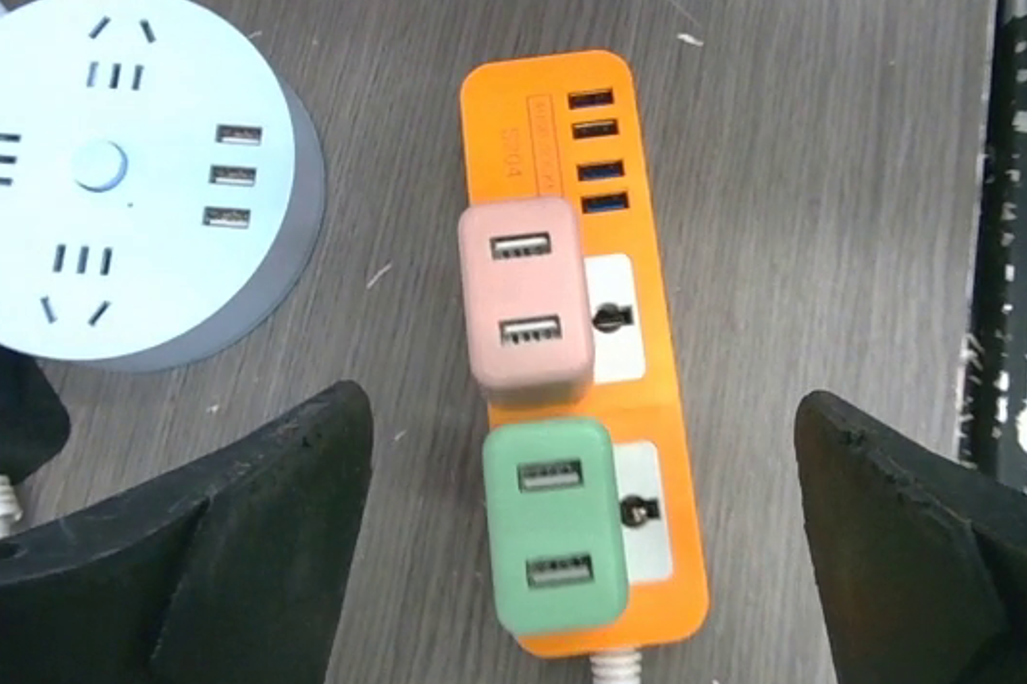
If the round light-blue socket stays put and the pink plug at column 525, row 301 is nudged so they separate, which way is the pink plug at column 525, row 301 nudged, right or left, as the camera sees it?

right

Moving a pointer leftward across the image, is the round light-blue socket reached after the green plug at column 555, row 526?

yes

